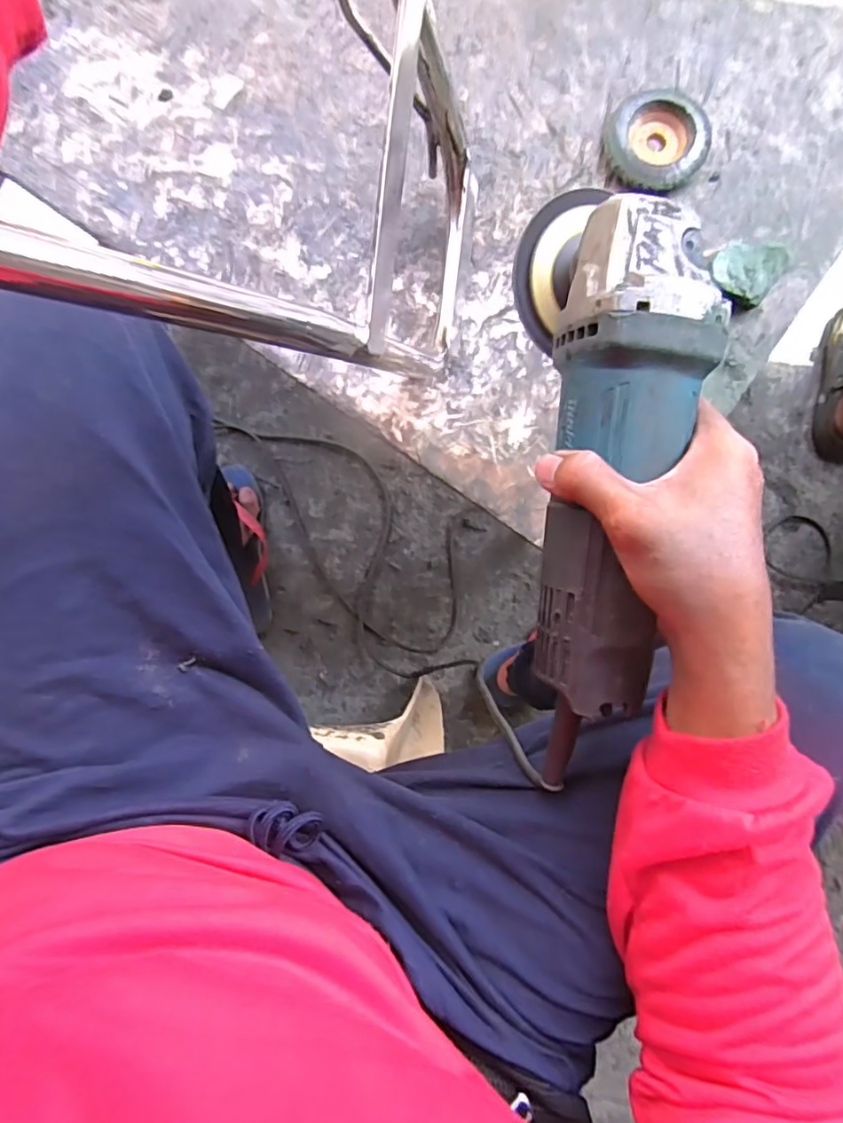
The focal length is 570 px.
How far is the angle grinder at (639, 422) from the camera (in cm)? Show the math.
Opposite edges: (553, 198), (560, 789)
True size ≈ 29.2 cm
Size in pixels = √((560 − 553)² + (789 − 198)²) = 591 px
Distance from the camera = focal length × true size / size in pixels = 570 × 29.2 / 591 = 28.2 cm
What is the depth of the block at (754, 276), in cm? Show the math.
Opposite edges: (708, 265), (789, 265)
True size ≈ 6.5 cm
Size in pixels = 789 − 708 = 81 px
Distance from the camera = focal length × true size / size in pixels = 570 × 6.5 / 81 = 45.7 cm
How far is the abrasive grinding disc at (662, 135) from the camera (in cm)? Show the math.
Opposite edges: (601, 141), (711, 141)
True size ≈ 9.1 cm
Size in pixels = 711 − 601 = 110 px
Distance from the camera = focal length × true size / size in pixels = 570 × 9.1 / 110 = 47.2 cm
